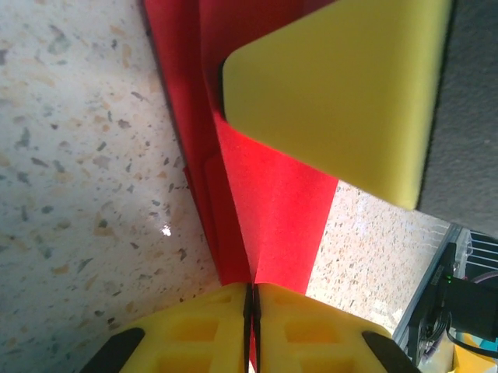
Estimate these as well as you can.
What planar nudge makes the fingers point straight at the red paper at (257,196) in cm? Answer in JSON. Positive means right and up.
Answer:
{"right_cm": 0.1, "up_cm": 2.4}
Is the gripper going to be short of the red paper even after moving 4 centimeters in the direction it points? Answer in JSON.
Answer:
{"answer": false}
